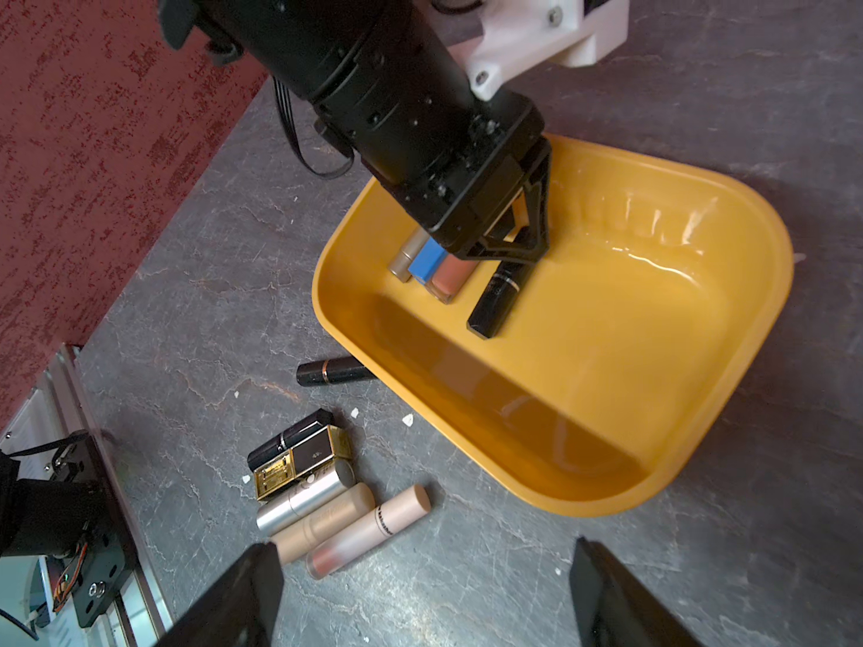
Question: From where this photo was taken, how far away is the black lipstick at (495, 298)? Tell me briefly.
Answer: The black lipstick at (495, 298) sits about 26.1 centimetres away.

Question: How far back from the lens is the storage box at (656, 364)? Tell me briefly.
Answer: 22.1 centimetres or so.

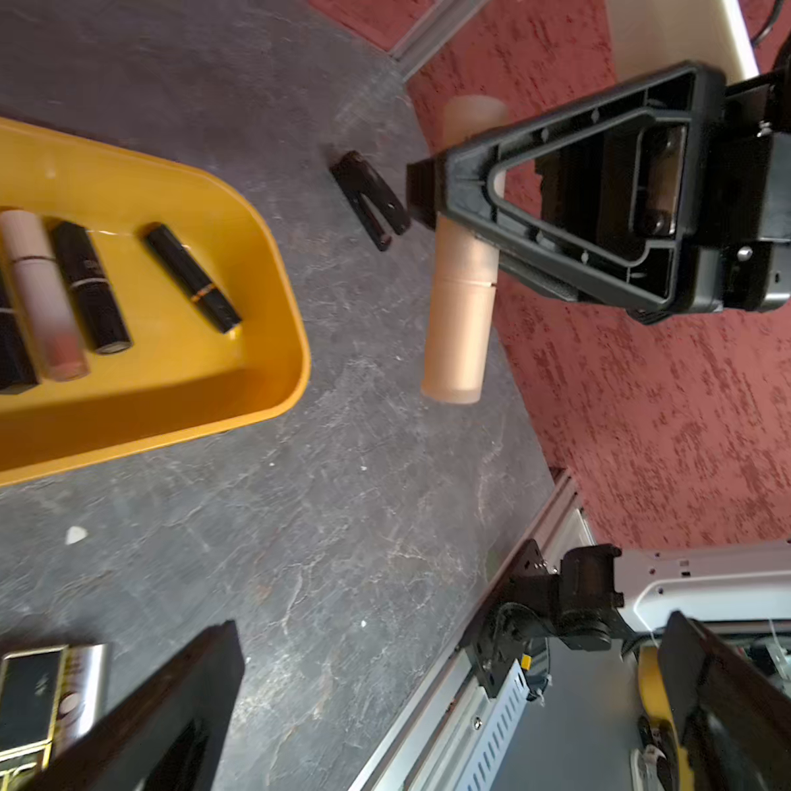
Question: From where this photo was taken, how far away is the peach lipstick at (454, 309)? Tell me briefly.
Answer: The peach lipstick at (454, 309) sits about 14.1 centimetres away.

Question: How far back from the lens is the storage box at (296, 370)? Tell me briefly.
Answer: 32.4 centimetres or so.

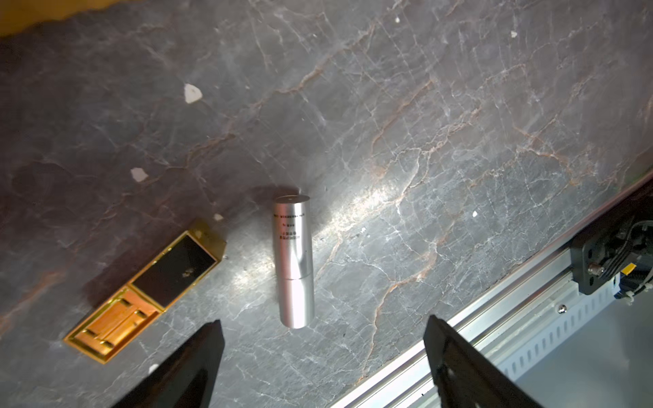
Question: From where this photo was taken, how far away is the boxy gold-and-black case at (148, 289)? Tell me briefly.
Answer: The boxy gold-and-black case at (148, 289) sits about 11.4 centimetres away.

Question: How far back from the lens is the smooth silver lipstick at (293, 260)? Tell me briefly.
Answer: 13.7 centimetres or so.

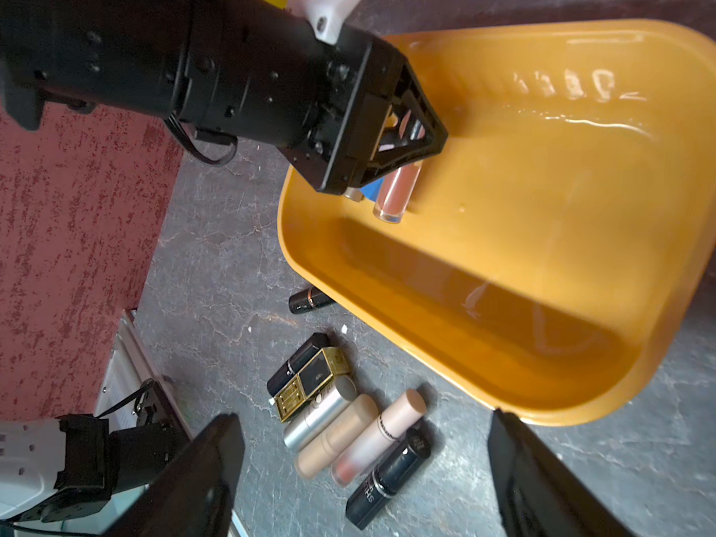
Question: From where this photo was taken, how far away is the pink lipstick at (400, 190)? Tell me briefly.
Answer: The pink lipstick at (400, 190) sits about 26.1 centimetres away.

